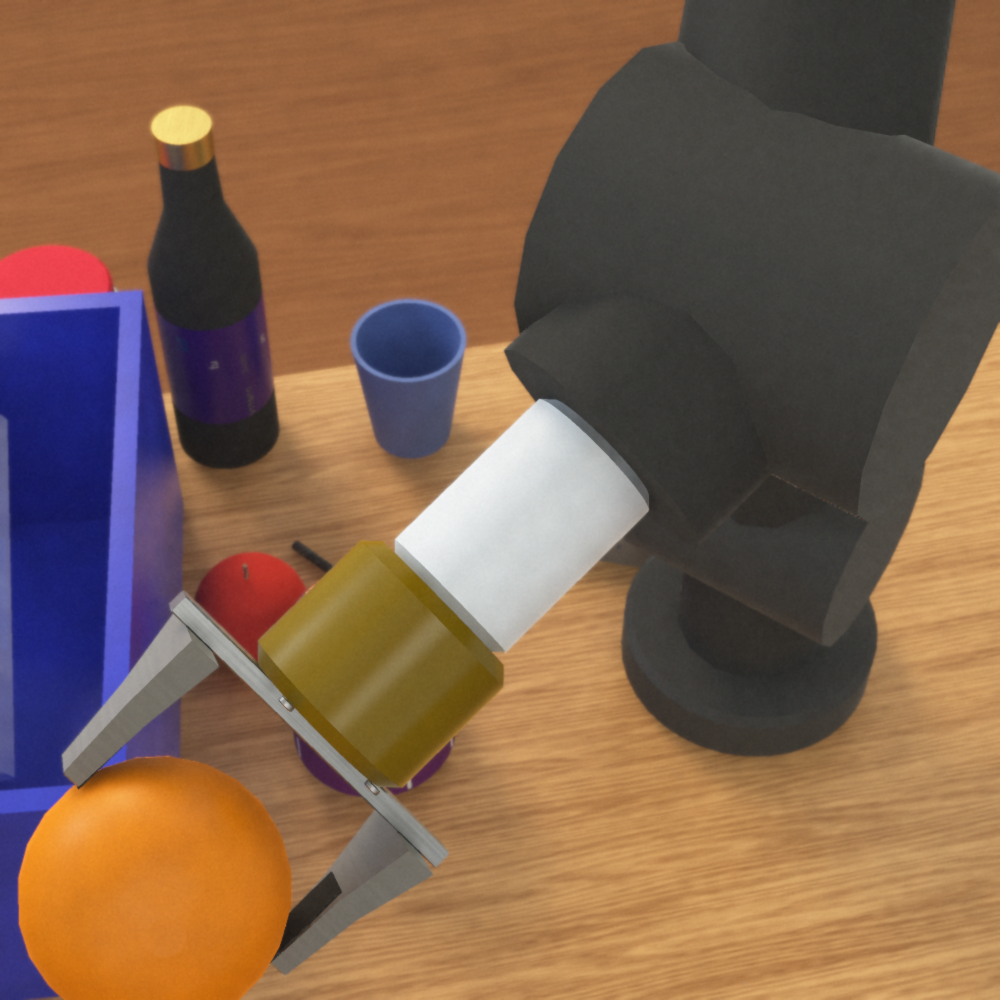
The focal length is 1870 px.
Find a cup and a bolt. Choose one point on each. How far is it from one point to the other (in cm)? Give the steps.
Cup: at (409, 352), depth ≈ 110.3 cm
Bolt: at (312, 556), depth ≈ 104.8 cm
Offset in the image plane ≈ 13.0 cm
Depth offset = 110.3 − 104.8 = 5.5 cm
Straight-line distance = √(offset in the image plane² + depth offset²) = √(13.0² + 5.5²) = 14.1 cm
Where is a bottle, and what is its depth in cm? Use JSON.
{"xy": [209, 303], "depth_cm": 99.4}
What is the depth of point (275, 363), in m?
2.318
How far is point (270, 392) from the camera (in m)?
1.079
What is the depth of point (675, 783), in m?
0.964
